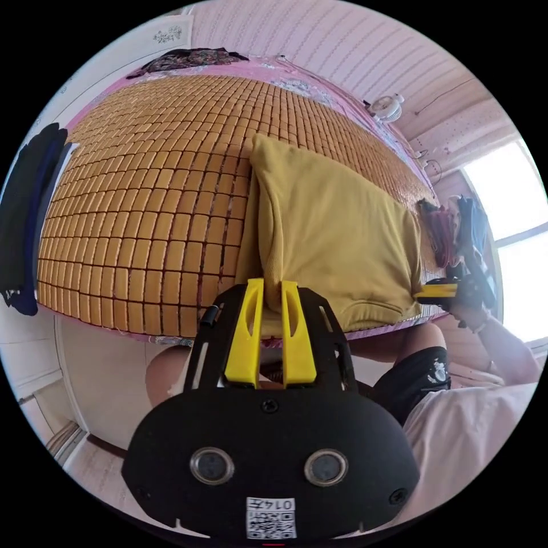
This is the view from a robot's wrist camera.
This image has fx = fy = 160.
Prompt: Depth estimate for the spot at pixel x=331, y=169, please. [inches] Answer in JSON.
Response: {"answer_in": 8.9}

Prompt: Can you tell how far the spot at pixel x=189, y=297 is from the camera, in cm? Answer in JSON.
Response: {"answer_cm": 17.4}

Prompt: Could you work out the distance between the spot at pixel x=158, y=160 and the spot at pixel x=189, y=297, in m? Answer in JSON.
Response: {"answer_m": 0.229}

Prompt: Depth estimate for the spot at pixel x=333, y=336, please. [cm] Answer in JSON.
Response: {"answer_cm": 7.8}

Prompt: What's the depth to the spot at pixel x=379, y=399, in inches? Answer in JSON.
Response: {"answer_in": 11.5}

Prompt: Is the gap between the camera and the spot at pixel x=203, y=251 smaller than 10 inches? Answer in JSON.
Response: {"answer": true}

